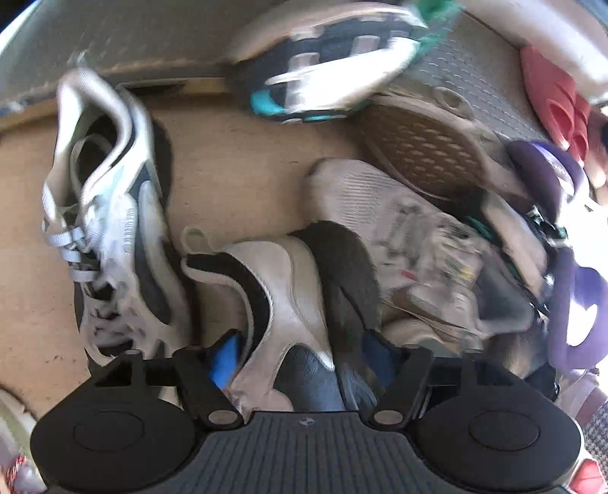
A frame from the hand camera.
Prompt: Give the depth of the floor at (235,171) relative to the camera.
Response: 8.0 in

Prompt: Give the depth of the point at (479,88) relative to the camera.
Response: 8.9 in

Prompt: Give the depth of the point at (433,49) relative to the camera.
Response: 8.3 in

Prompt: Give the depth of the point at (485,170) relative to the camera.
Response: 8.1 in

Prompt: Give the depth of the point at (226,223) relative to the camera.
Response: 7.9 in

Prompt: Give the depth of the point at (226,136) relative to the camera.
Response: 8.0 in

